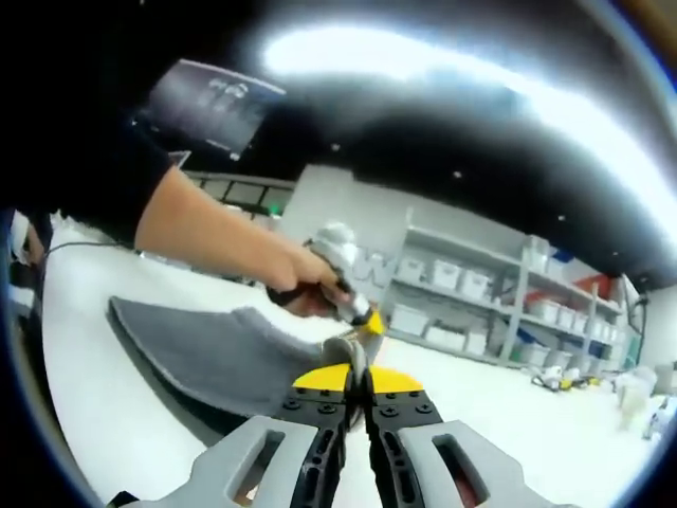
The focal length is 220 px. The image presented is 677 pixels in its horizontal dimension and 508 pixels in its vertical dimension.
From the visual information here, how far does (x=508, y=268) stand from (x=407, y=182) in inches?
72.76

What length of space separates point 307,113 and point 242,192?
2430mm

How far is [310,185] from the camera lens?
3.161 meters

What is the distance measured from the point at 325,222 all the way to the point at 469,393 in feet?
9.439

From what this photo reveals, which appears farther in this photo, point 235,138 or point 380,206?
point 380,206

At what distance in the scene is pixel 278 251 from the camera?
248 mm

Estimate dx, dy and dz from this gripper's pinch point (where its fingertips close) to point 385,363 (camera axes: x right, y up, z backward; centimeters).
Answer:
(7.0, -19.6, -39.6)

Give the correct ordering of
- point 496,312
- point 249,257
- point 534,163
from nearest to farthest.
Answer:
point 249,257, point 534,163, point 496,312

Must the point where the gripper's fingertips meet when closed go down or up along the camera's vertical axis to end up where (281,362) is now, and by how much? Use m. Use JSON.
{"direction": "down", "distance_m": 0.079}

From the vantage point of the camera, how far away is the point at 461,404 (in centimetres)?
31.4

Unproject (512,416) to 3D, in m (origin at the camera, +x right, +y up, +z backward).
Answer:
(0.288, -0.277, -0.256)

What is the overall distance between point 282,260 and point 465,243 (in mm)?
2332

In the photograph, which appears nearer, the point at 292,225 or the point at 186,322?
the point at 186,322

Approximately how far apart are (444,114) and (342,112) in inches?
47.43

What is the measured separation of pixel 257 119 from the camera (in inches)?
24.91

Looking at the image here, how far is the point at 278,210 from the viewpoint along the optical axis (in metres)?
3.870

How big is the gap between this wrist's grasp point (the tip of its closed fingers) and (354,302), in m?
0.174

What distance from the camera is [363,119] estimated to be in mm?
2275

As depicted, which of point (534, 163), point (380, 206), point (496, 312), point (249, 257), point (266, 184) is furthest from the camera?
point (266, 184)

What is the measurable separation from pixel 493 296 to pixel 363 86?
2.988 metres

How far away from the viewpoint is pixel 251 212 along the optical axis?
395.2 cm

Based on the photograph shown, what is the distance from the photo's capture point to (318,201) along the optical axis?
10.232ft

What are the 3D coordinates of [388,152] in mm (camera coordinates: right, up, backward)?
(474, 1473, -2711)

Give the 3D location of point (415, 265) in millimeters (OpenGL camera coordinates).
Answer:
(670, -17, -2366)

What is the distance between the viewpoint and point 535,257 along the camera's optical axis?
2.063 metres

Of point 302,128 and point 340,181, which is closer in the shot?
point 302,128

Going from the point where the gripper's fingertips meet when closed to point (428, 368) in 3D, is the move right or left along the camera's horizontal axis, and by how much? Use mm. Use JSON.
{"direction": "right", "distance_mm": 213}
